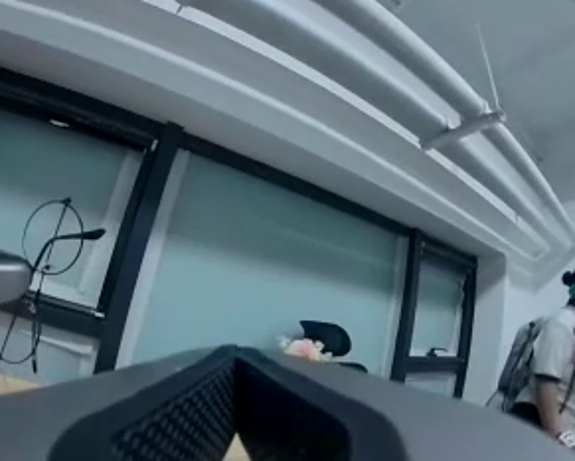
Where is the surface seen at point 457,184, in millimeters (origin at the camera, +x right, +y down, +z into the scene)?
(1005, -252, 1650)

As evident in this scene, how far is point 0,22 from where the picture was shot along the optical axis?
1.981ft

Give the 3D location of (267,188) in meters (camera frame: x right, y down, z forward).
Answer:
(-0.096, -0.204, 1.454)

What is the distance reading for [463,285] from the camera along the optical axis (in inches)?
86.91

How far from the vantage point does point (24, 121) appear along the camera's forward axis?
0.893 m

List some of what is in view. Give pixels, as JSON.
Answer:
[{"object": "glasses", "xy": [54, 234]}]

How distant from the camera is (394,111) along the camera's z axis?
1162 millimetres

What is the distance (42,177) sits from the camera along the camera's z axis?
935 millimetres

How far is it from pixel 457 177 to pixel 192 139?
4.740ft

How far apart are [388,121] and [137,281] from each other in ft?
4.247

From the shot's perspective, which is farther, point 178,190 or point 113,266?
point 178,190

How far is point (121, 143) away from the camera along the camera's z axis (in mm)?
1076

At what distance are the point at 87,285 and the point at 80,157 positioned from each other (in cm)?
52.2

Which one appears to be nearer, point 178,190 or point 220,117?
point 220,117

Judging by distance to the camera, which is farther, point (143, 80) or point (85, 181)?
point (85, 181)

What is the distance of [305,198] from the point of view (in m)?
1.560

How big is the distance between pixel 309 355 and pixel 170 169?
0.927 m

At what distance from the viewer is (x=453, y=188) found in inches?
65.97
